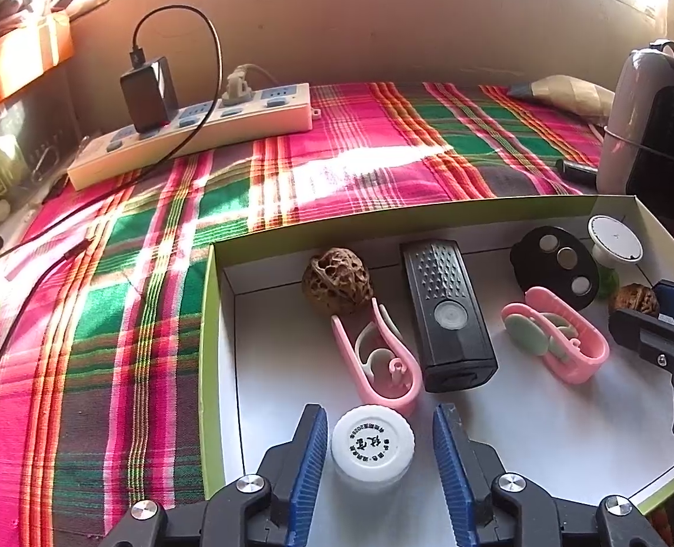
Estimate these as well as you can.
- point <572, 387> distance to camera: 12.6 cm.
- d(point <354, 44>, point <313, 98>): 13.3 cm.
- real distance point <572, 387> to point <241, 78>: 35.9 cm.
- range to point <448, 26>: 40.0 cm.
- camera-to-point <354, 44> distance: 42.1 cm.
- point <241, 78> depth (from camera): 30.9 cm.
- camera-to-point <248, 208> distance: 22.6 cm.
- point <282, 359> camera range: 14.7 cm.
